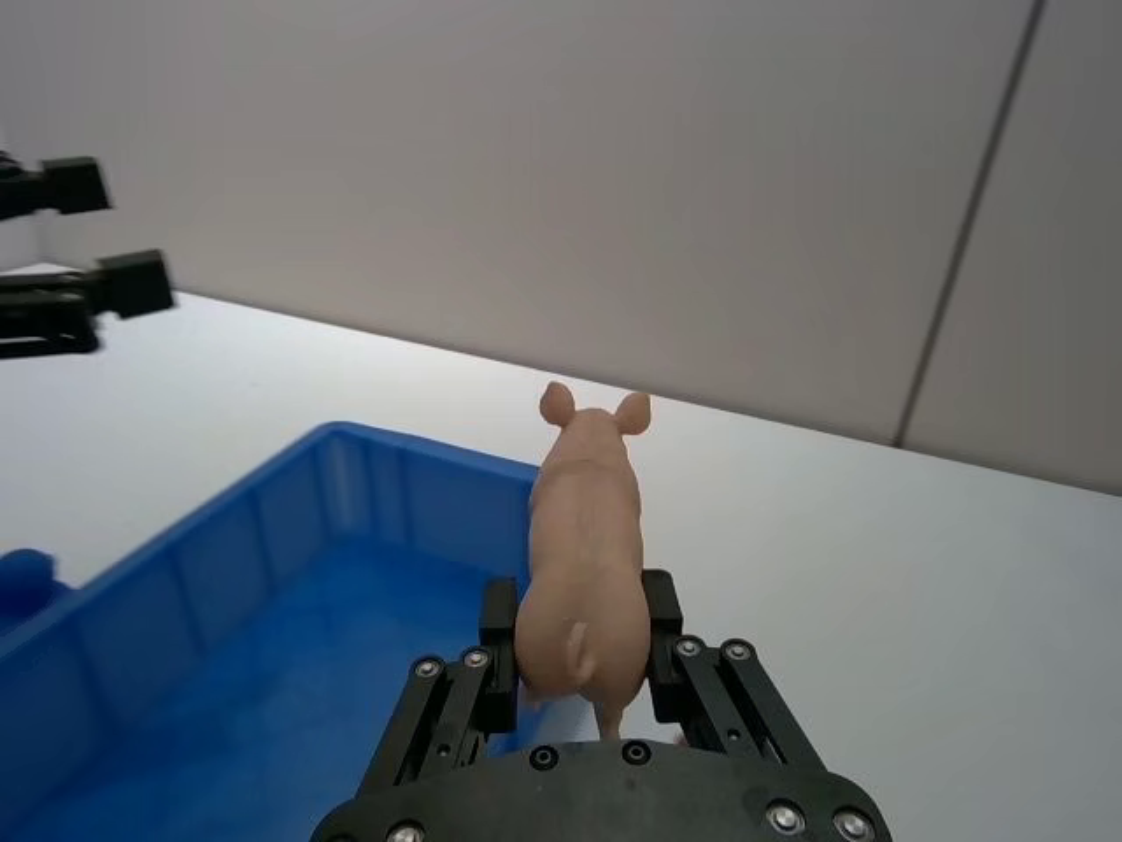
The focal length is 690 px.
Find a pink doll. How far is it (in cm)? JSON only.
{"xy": [588, 562], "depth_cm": 15.2}
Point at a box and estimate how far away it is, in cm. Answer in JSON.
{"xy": [265, 509], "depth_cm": 34.0}
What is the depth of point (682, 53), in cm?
46.1
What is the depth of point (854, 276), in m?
0.483
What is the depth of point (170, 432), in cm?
50.8
